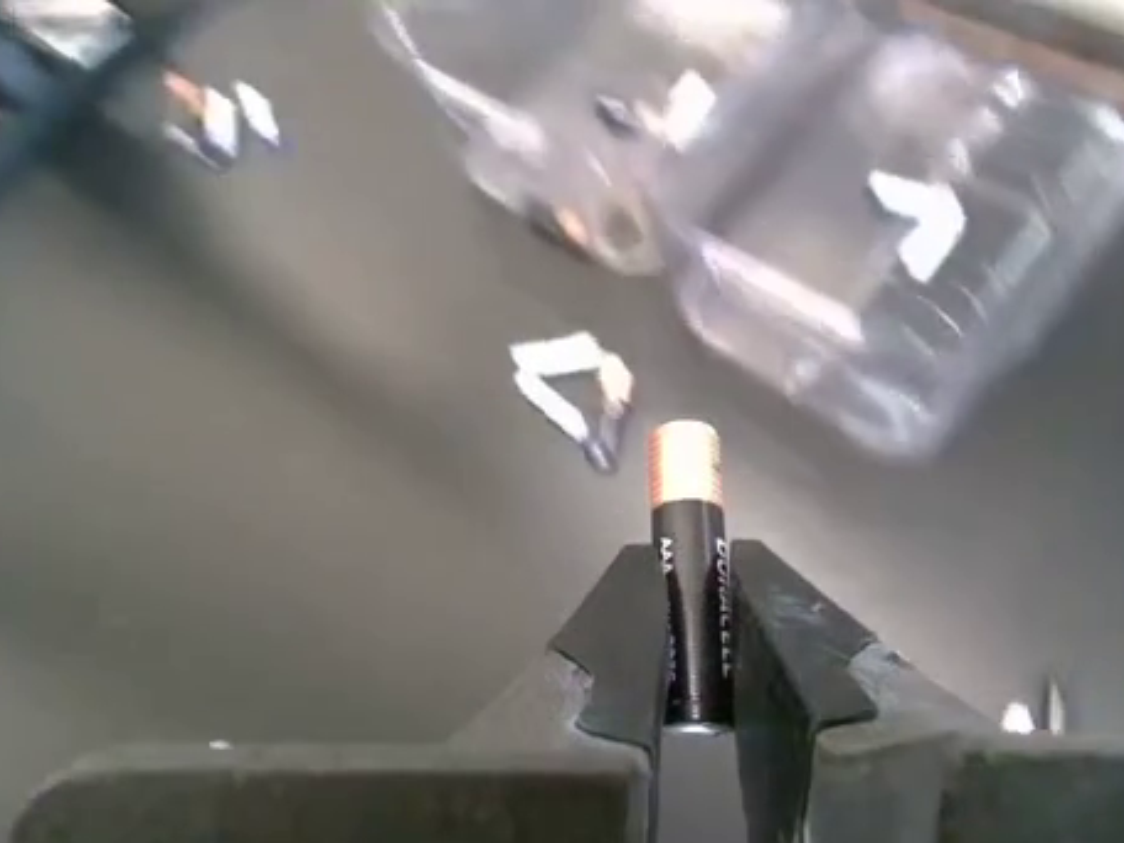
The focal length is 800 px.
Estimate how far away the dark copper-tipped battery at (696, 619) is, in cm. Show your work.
True size ≈ 4.2 cm
Edge pixels: (681, 421), (705, 731)
Size in the image = sqrt((705 - 681)^2 + (731 - 421)^2) = 311 px
Depth = focal length * true size / size in the image = 800 * 4.2 / 311 = 10.8 cm
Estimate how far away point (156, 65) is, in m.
0.573
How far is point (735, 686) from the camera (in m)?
0.091
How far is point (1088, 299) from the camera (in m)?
0.387
